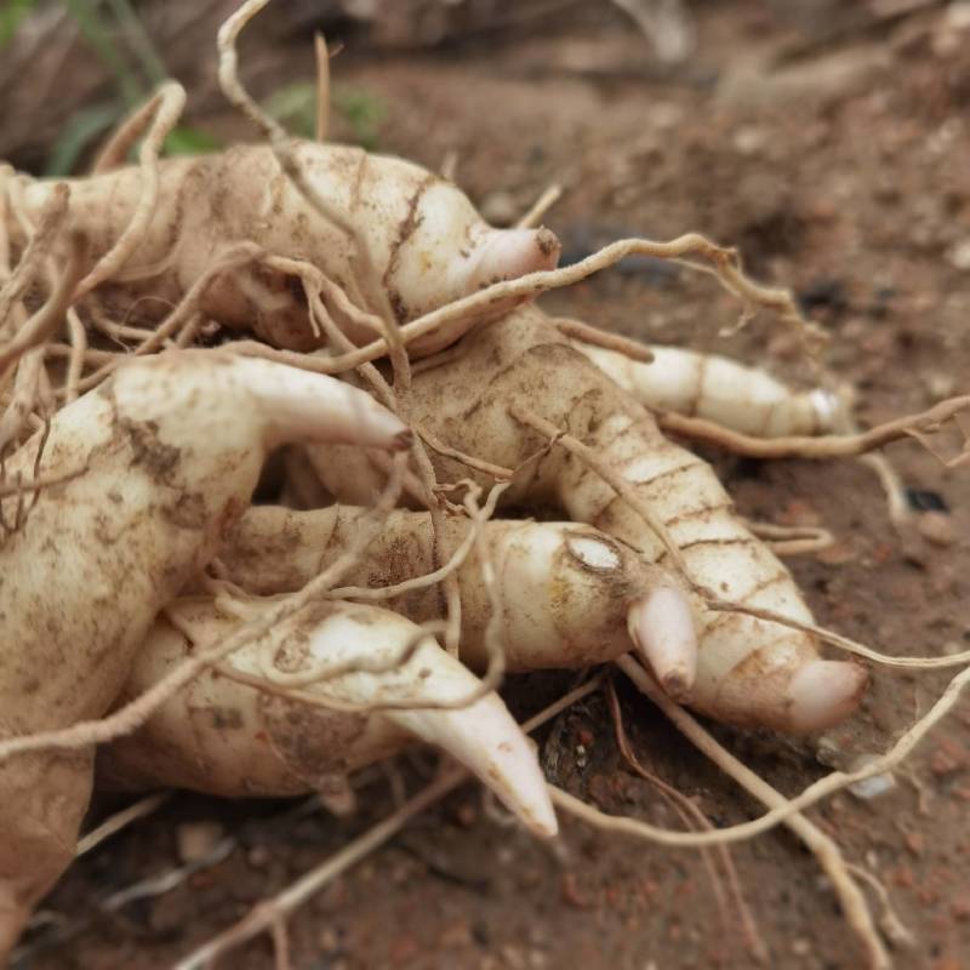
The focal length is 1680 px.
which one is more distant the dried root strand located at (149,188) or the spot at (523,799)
dried root strand located at (149,188)
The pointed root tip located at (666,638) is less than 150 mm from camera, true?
no
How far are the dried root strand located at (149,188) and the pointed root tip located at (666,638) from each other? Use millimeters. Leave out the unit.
101
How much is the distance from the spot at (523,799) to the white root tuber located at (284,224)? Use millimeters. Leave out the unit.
95
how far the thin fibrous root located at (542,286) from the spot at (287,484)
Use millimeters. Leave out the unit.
59
